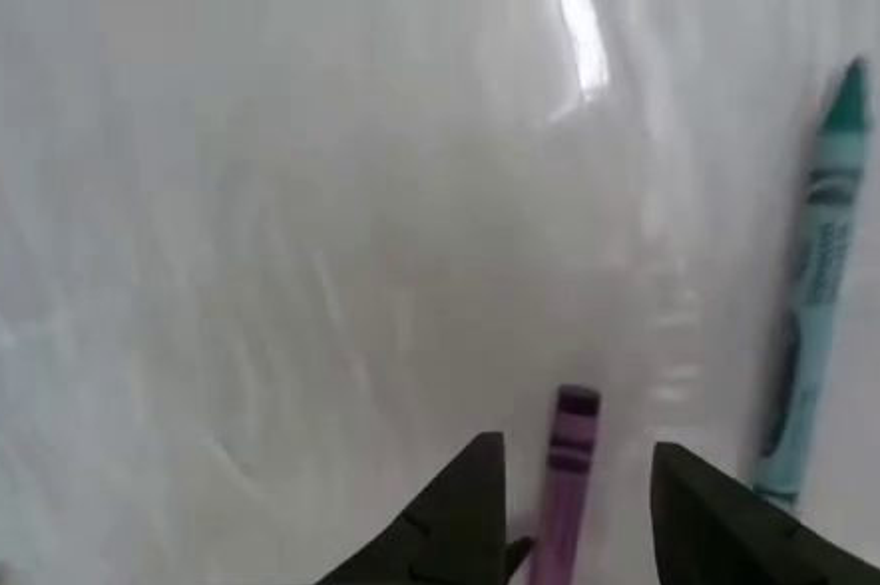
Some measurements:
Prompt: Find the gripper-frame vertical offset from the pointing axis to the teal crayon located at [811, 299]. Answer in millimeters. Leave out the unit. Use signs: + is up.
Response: 25

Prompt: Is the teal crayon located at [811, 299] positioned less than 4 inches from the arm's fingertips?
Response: Yes.

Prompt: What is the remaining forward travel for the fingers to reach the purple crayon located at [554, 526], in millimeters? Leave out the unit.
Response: 11

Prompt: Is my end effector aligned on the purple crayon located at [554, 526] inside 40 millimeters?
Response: Yes.

